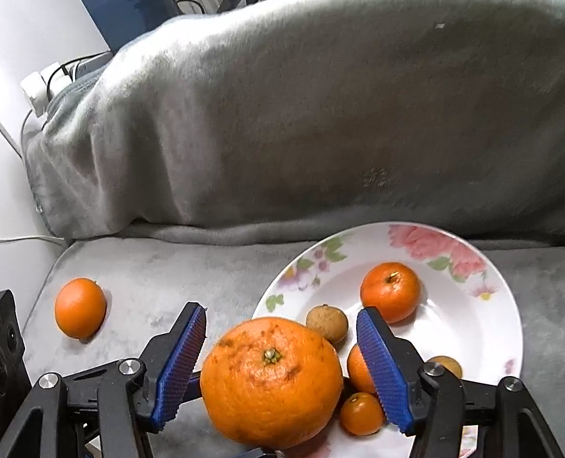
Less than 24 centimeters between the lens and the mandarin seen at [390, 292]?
Yes.
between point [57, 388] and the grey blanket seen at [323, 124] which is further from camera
grey blanket seen at [323, 124]
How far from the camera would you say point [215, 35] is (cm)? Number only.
15
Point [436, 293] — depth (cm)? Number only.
18
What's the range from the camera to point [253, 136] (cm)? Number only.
19
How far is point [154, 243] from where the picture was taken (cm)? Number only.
34
